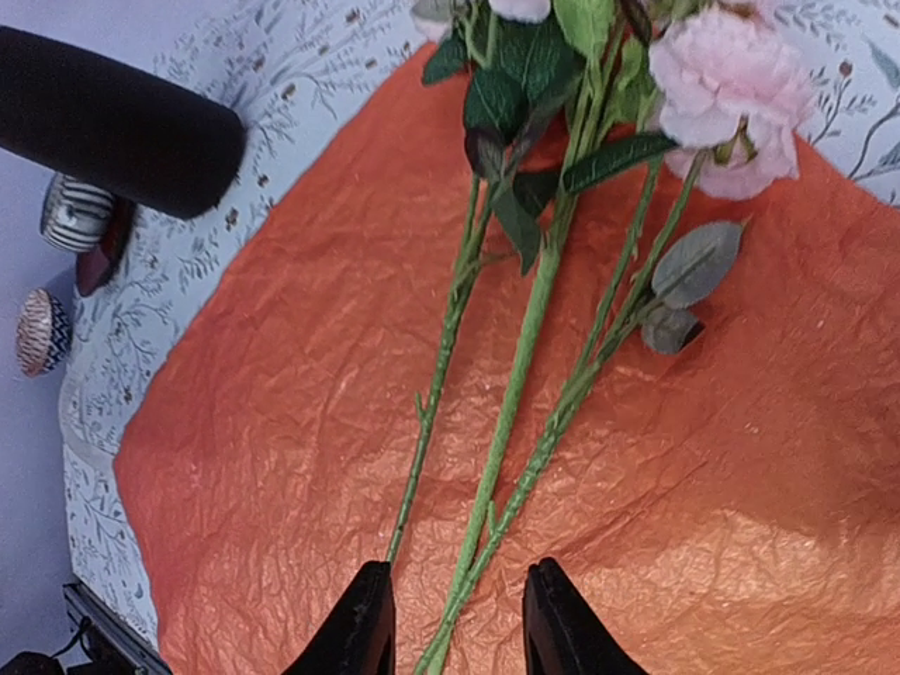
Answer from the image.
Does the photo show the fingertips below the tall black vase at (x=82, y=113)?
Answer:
Yes.
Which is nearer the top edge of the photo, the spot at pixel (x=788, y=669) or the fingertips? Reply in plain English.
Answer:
The fingertips are closer to the top edge than the spot at pixel (x=788, y=669).
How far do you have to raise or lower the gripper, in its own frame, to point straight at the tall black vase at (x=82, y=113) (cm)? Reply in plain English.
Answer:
The up/down offset of the tall black vase at (x=82, y=113) from the tool axis, in the end effector's frame, is 12.2 cm up.
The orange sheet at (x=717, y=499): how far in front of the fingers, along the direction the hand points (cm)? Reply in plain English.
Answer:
Measured along the approach axis, the fingertips are short of the orange sheet at (x=717, y=499) by 4.4 cm.
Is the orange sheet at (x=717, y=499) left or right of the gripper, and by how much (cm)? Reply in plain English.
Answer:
The lateral move that lines the hand up with the orange sheet at (x=717, y=499) is 9.4 cm to the right.
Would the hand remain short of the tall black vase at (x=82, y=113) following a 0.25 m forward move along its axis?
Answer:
No
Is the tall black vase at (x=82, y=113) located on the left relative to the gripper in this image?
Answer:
Yes
